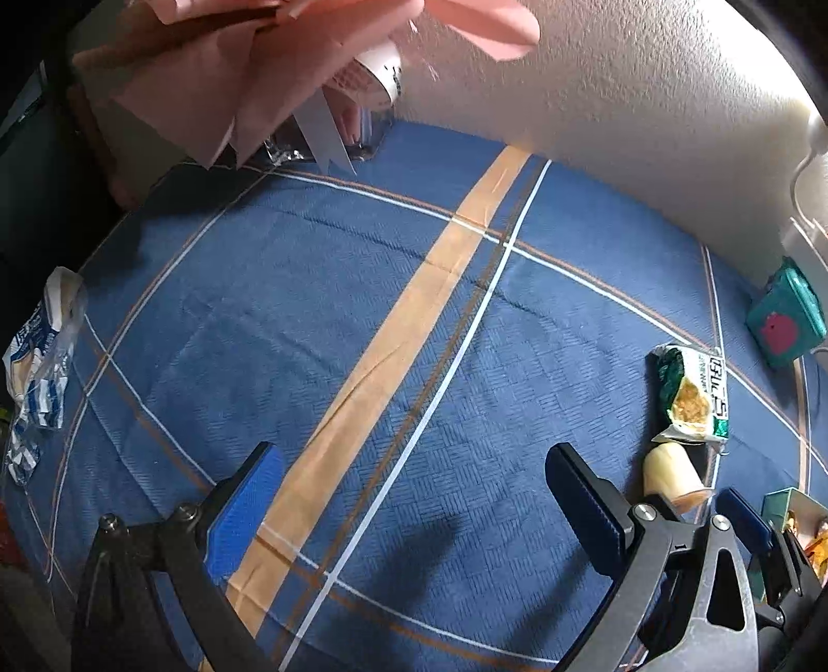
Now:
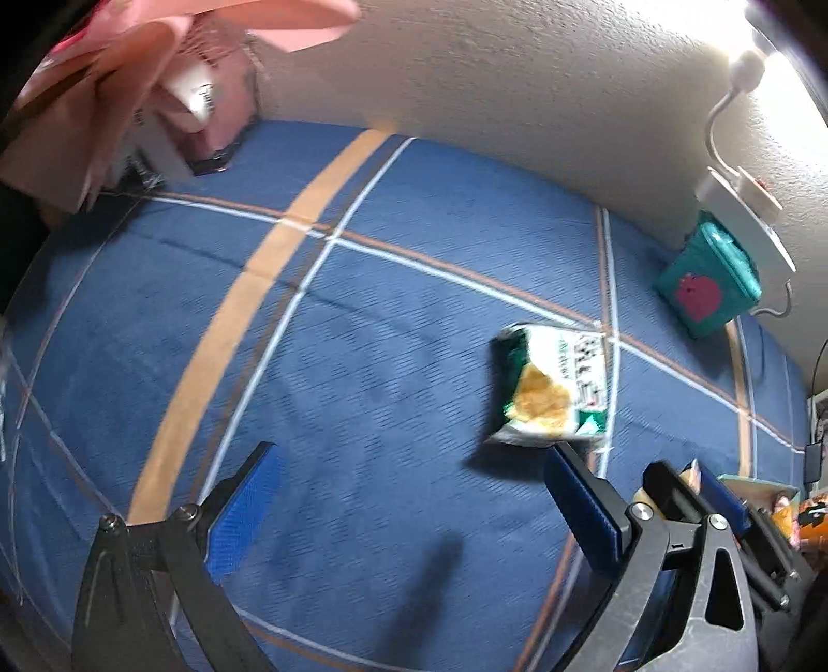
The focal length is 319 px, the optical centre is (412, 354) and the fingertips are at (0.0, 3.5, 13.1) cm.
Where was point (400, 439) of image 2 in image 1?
[586, 437]
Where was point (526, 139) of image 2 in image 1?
[647, 176]
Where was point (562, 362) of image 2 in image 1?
[702, 378]
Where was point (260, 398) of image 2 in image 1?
[456, 391]
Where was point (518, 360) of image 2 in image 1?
[674, 374]
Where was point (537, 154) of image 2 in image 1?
[656, 190]
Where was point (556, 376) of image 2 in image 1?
[700, 389]
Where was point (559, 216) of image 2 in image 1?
[675, 250]
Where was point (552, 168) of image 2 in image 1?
[666, 204]
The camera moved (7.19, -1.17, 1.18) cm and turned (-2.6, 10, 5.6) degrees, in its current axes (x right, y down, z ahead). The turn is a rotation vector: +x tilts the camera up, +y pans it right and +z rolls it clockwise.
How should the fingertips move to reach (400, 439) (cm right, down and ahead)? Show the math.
Same point in image 1: (586, 437)
Lens distortion: too large to triangulate
Estimated depth ≈ 14.5 cm
Right of the camera = (x − centre x) × depth ÷ focal length = (400 − 412) × 14.5 ÷ 319 = -0.5 cm
Down from the camera = (y − centre y) × depth ÷ focal length = (439 − 354) × 14.5 ÷ 319 = 3.9 cm
From the fingertips = (right, down, depth) − fingertips = (-0.5, 3.9, 14.5) − (0.0, 3.5, 13.1) = (-0.5, 0.4, 1.4) cm
Would closing now pinch that exact spot? maybe
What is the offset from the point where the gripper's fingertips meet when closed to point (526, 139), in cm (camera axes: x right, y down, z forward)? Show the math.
Same point in image 1: (647, 176)
Lens distortion: too large to triangulate
Estimated depth ≈ 22.5 cm
Right of the camera ≈ 10.2 cm
Down from the camera ≈ -19.3 cm
From the fingertips = (right, down, depth) − fingertips = (10.2, -19.3, 22.5) − (0.0, 3.5, 13.1) = (10.2, -22.8, 9.4) cm
Would closing now pinch that exact spot? no
